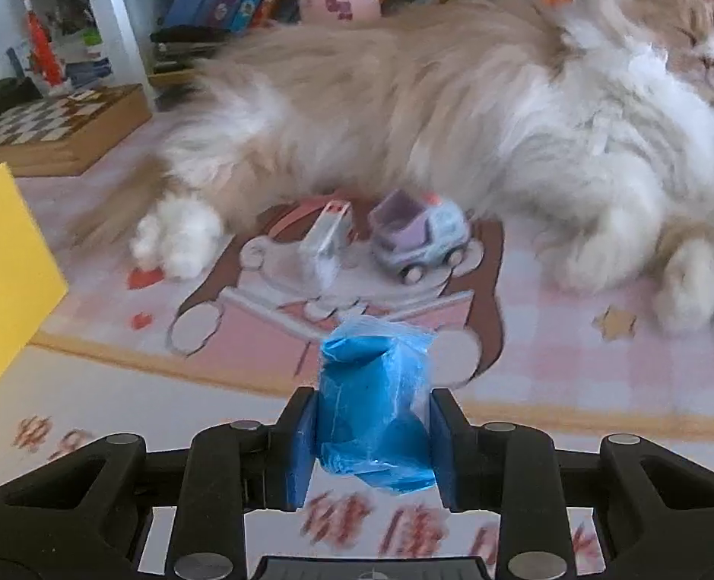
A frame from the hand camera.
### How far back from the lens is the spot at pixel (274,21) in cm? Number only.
61.5

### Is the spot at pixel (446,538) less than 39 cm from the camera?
yes

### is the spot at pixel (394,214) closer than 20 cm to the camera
no

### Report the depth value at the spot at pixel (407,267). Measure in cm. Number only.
34.0

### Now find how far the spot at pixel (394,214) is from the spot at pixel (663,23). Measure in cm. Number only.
24.1

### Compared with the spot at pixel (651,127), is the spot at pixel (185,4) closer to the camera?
no

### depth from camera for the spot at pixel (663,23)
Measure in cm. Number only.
32.8

